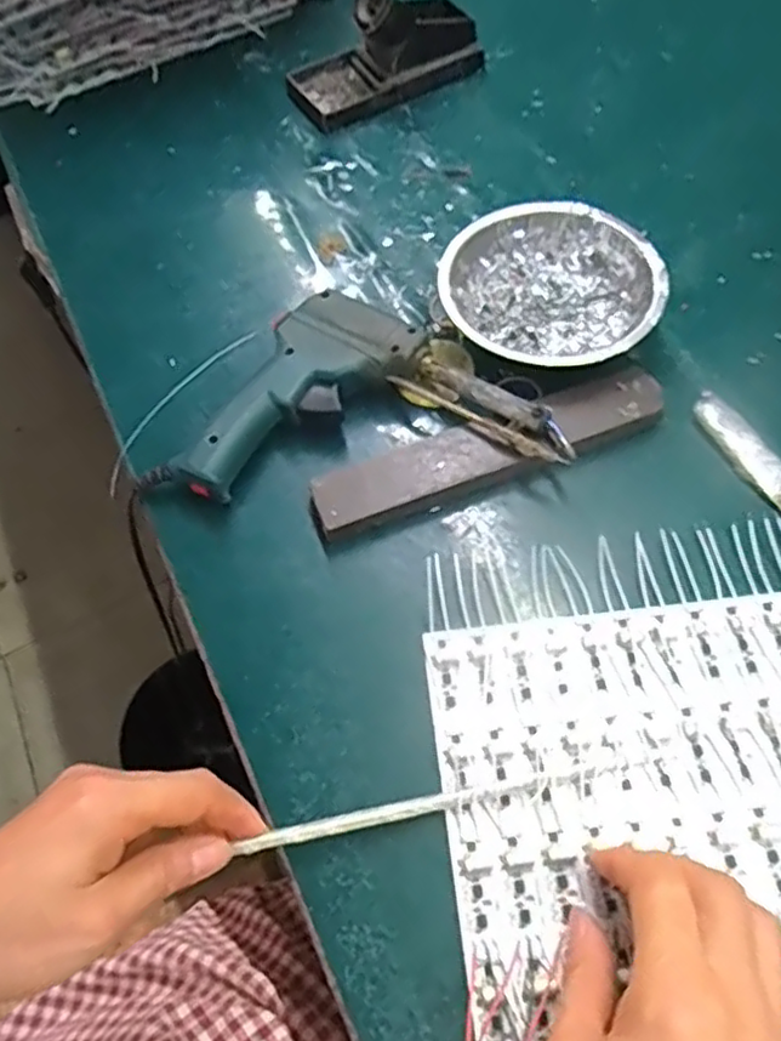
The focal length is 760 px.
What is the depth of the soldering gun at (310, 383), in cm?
44.0
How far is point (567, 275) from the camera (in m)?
0.441
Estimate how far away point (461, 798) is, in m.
0.332
